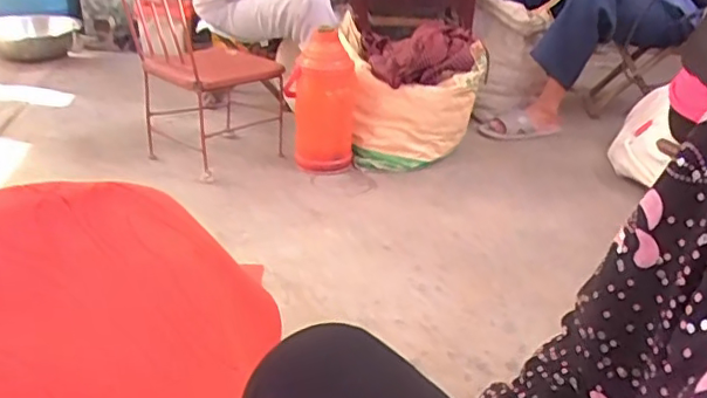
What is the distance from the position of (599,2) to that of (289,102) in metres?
0.97

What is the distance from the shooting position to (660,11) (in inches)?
75.65

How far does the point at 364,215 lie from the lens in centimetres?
150.9

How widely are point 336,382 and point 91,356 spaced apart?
35.5cm

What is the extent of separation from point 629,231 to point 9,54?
2.56 meters

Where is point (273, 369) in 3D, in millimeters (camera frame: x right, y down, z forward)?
(-53, 113, 435)

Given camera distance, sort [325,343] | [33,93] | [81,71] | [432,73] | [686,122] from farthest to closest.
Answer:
1. [81,71]
2. [33,93]
3. [432,73]
4. [686,122]
5. [325,343]

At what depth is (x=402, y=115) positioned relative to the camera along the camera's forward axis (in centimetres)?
169.5

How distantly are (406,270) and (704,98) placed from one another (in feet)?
2.04

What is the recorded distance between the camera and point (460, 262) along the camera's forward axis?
1.37m

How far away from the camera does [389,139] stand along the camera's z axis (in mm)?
1725

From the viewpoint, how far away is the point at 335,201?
1.58 meters

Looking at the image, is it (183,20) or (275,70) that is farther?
(183,20)

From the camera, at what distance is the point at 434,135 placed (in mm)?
1708

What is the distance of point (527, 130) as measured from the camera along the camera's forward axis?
2.00 metres

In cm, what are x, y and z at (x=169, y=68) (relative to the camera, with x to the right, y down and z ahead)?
(-45.0, -31.8, 159.1)

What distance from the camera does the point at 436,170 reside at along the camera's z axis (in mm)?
1747

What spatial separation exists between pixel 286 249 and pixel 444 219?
1.359 ft

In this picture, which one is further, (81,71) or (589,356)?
(81,71)

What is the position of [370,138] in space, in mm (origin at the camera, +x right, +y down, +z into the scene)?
(45, -159, 1724)

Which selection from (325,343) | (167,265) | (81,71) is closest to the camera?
(325,343)

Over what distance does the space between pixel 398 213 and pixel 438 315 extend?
41.3cm

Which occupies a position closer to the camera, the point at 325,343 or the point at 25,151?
the point at 325,343
